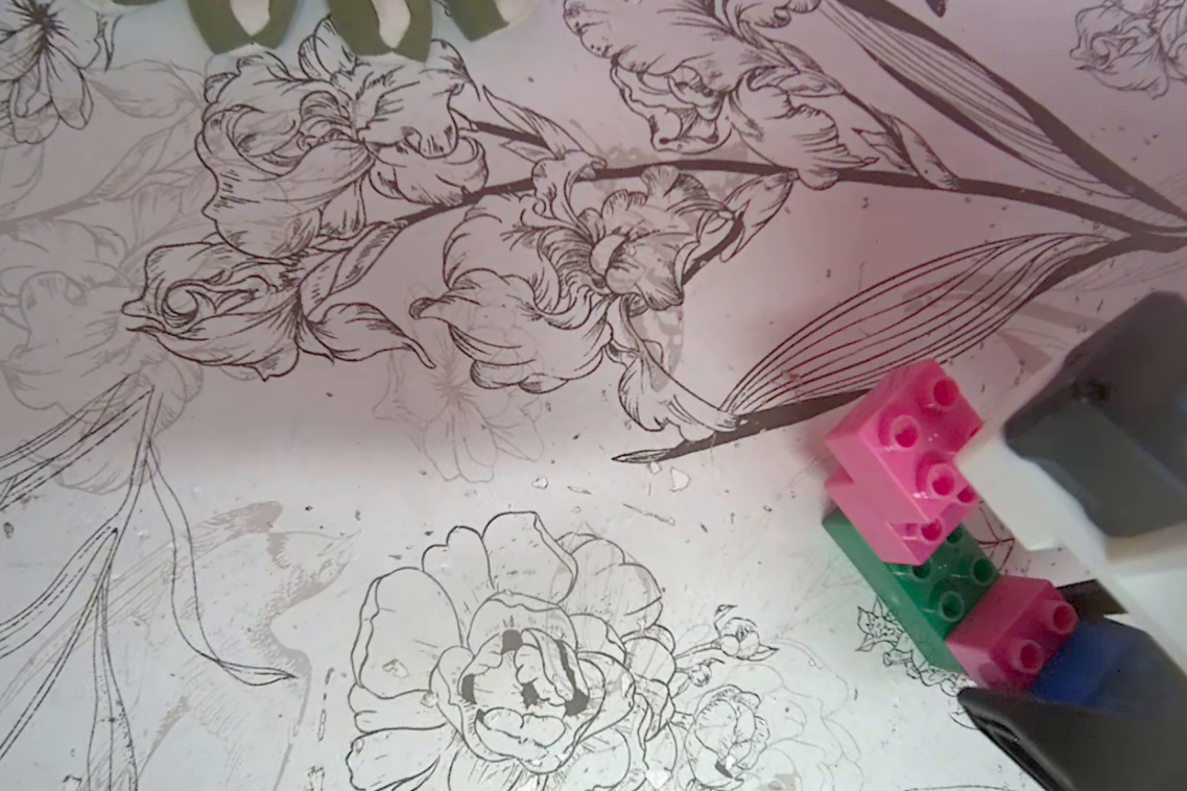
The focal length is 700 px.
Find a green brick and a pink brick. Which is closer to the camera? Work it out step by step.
Green brick: pixel (841, 530), depth: about 24.0 cm
Pink brick: pixel (1015, 626), depth: about 21.1 cm
Comparison: 21.1 < 24.0
Closer to the camera: pink brick
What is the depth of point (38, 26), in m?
0.215
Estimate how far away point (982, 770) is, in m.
0.250
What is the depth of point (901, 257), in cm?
26.2
